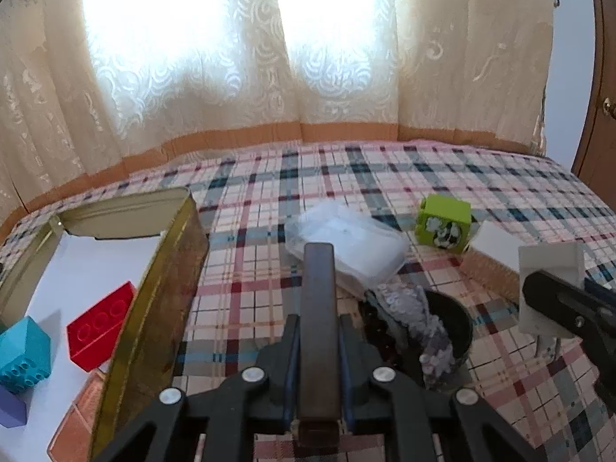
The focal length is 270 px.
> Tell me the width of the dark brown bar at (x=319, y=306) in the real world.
0.6 in.
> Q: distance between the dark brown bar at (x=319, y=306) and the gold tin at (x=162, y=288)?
3.5 in.
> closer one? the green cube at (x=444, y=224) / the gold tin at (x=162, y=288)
The gold tin.
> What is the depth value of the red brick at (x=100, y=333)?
4.8 in.
